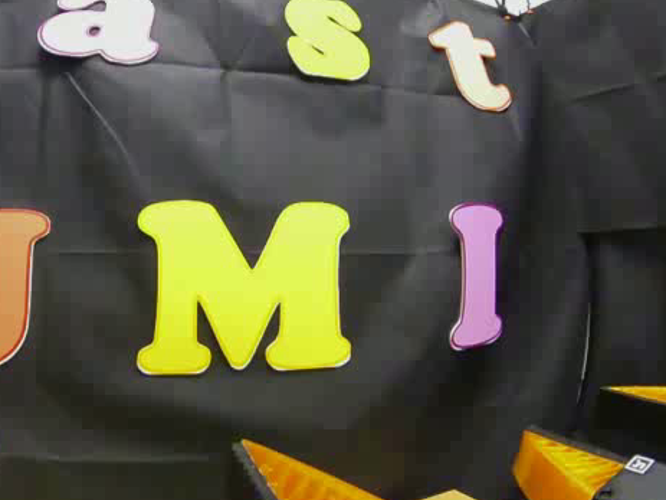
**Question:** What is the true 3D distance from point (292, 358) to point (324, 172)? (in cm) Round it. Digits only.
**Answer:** 35

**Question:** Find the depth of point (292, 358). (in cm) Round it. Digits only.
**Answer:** 71

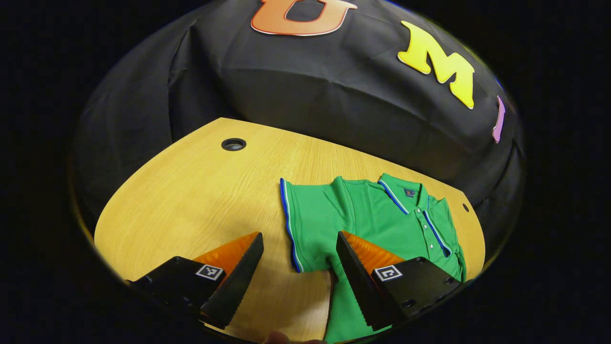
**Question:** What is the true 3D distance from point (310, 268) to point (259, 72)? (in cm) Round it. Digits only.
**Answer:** 46

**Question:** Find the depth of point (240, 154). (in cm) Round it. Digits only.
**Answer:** 27

